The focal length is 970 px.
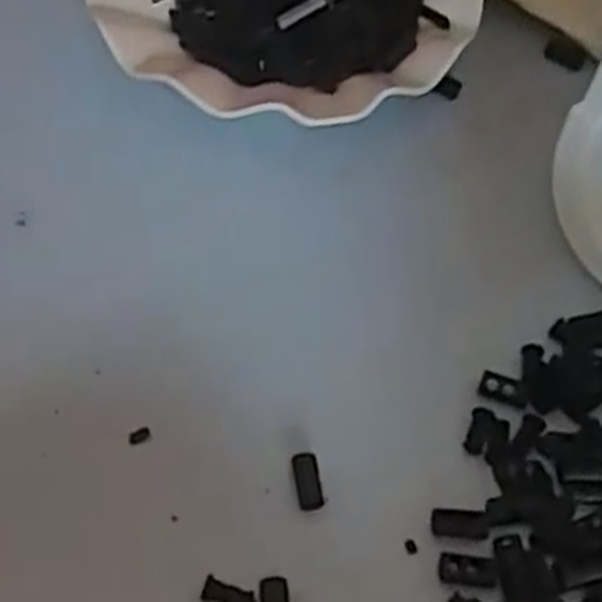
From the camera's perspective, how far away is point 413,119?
1.370ft

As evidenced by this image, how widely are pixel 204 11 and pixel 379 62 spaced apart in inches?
3.36

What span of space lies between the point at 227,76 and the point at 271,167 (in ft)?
0.17

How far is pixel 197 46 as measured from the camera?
0.45 meters

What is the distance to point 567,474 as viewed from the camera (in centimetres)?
33.1

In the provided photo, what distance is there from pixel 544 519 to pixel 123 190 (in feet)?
0.81

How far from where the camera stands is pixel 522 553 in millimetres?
314

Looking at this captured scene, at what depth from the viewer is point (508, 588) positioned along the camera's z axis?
0.31 meters

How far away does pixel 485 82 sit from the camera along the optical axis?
45.0 centimetres

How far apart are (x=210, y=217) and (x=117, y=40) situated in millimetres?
95

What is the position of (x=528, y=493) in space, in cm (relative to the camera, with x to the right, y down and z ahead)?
(7.6, 6.4, 32.6)

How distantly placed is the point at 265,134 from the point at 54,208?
0.387 feet

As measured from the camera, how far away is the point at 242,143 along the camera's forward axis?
16.55 inches

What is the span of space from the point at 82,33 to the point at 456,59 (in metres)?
0.17

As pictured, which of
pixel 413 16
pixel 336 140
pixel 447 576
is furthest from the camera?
pixel 413 16

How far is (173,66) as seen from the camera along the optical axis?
0.43 meters

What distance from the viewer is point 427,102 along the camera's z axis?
0.42 meters

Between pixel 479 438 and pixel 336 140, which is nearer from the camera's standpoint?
pixel 479 438

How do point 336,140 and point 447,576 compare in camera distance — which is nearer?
point 447,576

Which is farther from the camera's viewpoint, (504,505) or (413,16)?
(413,16)

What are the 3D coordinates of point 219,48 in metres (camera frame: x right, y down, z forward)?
(-0.038, -0.116, 0.447)

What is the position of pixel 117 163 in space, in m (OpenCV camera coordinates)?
(-0.086, -0.064, 0.454)

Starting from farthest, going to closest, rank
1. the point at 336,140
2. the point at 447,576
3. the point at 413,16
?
the point at 413,16
the point at 336,140
the point at 447,576
